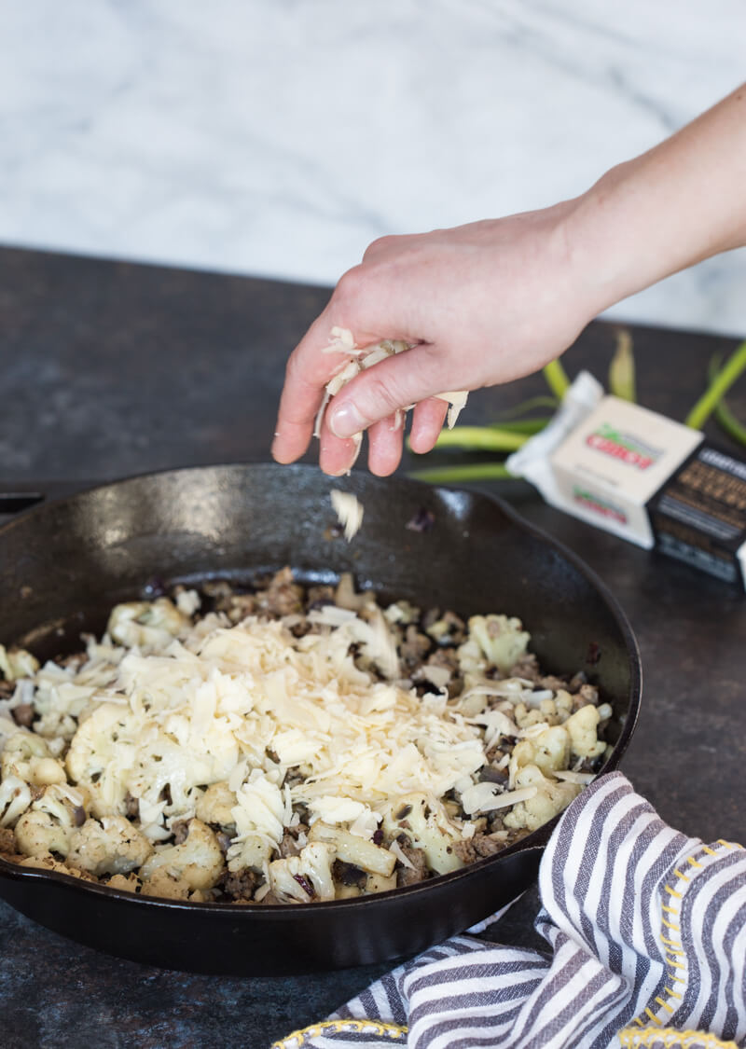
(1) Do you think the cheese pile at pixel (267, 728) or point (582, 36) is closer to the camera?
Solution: The cheese pile at pixel (267, 728) is closer.
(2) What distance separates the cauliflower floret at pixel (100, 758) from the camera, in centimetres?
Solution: Its depth is about 70.7 centimetres.
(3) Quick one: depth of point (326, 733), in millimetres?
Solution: Close to 701 millimetres.
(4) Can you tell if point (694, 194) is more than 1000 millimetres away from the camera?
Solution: no
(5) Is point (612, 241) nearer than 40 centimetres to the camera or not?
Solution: no
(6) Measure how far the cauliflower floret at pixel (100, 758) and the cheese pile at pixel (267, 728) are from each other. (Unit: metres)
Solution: I'd say 0.073 metres.
